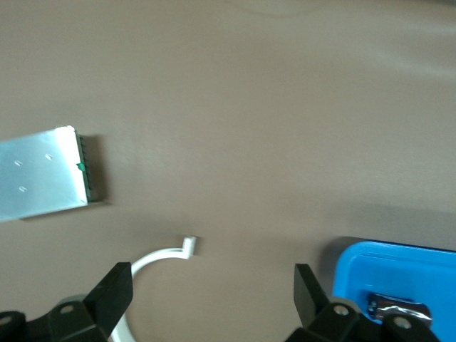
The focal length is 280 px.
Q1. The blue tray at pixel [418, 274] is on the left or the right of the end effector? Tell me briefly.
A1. Right!

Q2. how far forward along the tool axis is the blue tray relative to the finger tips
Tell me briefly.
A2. 17.1 centimeters.

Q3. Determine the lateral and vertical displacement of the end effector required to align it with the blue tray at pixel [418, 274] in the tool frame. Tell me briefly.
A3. Shift 24.4 centimeters to the right and 7.8 centimeters down.

